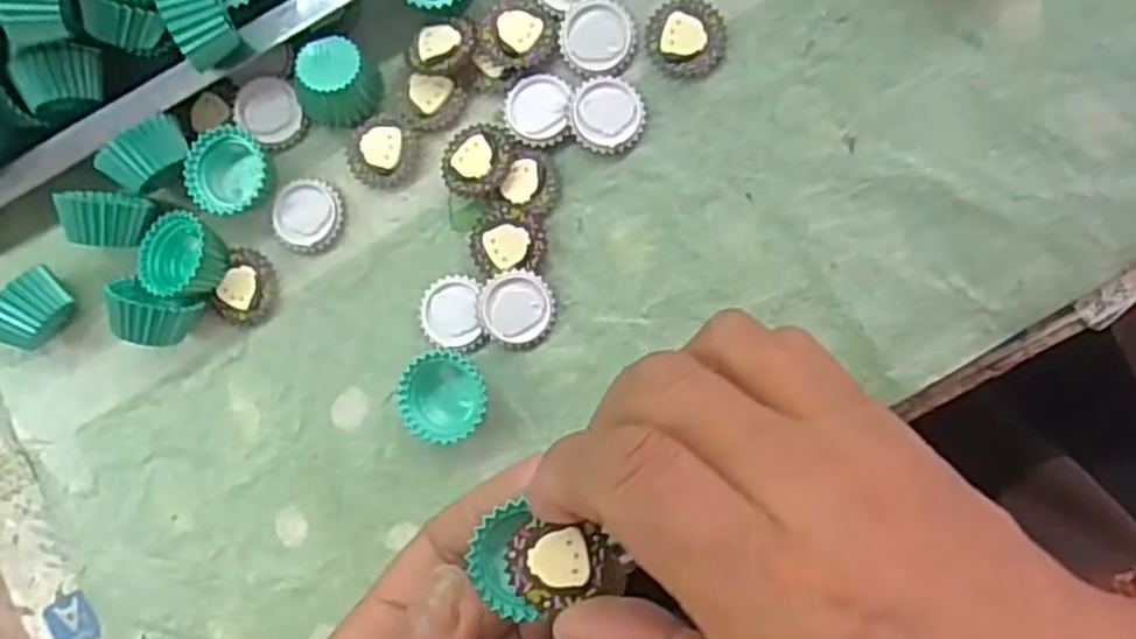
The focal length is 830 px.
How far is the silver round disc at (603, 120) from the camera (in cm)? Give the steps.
Edge pixels: (608, 76), (608, 154)
Real span ≈ 2.8 cm
Span in pixels = 154 − 76 = 78 px
Distance = focal length × real span / span in pixels = 830 × 2.8 / 78 = 29.8 cm
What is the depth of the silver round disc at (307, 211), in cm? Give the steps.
Edge pixels: (307, 178), (307, 254)
Real span ≈ 2.9 cm
Span in pixels = 254 − 178 = 76 px
Distance = focal length × real span / span in pixels = 830 × 2.9 / 76 = 31.7 cm
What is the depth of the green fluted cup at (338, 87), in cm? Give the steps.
Edge pixels: (338, 35), (338, 127)
Real span ≈ 3.4 cm
Span in pixels = 127 − 35 = 92 px
Distance = focal length × real span / span in pixels = 830 × 3.4 / 92 = 30.7 cm
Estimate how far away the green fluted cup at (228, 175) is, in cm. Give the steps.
Edge pixels: (182, 170), (273, 170)
Real span ≈ 3.5 cm
Span in pixels = 273 − 182 = 91 px
Distance = focal length × real span / span in pixels = 830 × 3.5 / 91 = 31.9 cm
